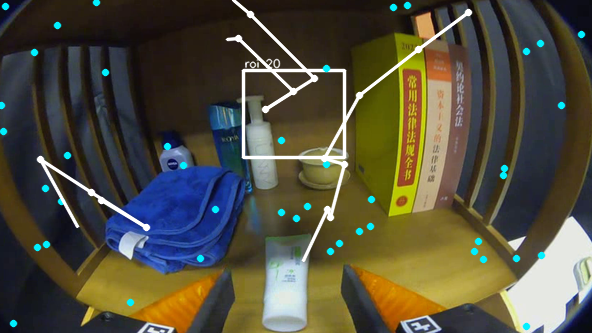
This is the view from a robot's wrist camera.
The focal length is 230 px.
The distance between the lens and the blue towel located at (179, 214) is 0.283m.
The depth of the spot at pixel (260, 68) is 0.432m.
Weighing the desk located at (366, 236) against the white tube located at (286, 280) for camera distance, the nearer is the white tube.
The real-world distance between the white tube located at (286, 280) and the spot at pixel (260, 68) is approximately 0.426m.
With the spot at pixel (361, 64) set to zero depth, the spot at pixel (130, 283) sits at -0.163m.
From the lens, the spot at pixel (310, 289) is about 0.226m away.
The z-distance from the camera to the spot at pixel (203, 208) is 0.295m.
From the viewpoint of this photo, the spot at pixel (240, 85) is 0.444m away.
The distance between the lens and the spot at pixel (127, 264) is 0.254m.
